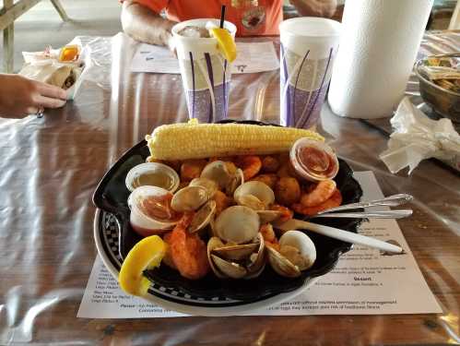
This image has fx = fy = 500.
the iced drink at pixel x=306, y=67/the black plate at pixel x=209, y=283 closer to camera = the black plate
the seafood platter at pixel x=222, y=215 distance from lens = 49.9 cm
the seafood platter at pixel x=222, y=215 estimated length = 27.6 cm
